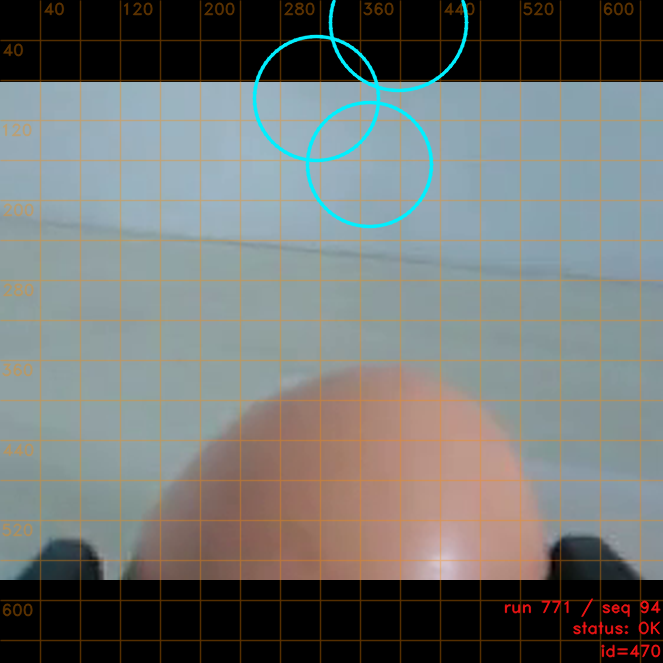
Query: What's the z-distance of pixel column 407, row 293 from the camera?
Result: ~49.3 cm
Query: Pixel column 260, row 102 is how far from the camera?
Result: ~53.5 cm
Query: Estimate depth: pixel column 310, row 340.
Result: ~47.1 cm
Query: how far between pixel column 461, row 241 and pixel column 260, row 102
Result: ~11.3 cm
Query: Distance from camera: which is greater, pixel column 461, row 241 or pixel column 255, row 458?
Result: Pixel column 461, row 241
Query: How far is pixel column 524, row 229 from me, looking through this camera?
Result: ~50.0 cm
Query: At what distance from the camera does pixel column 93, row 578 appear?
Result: ~11.2 cm
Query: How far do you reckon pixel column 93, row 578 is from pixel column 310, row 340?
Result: ~36.0 cm
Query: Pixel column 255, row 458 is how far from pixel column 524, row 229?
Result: ~40.5 cm
